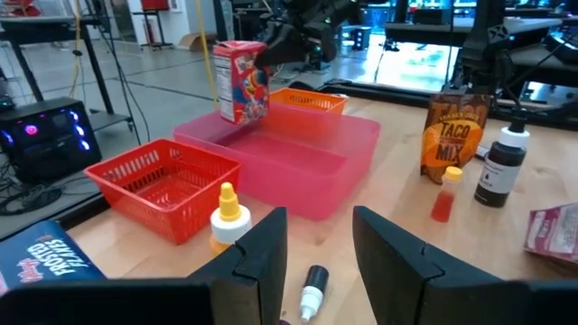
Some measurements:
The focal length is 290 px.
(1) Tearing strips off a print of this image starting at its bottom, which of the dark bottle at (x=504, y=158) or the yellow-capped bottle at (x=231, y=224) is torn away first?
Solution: the yellow-capped bottle
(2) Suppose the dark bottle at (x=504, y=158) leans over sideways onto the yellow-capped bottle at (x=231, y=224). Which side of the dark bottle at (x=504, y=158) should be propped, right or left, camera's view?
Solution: left
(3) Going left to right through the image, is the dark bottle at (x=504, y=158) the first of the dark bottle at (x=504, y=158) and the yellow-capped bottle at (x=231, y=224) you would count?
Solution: no
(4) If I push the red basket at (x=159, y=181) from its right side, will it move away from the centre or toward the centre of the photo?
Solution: away from the centre
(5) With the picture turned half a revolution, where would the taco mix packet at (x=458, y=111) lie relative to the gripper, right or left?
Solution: left
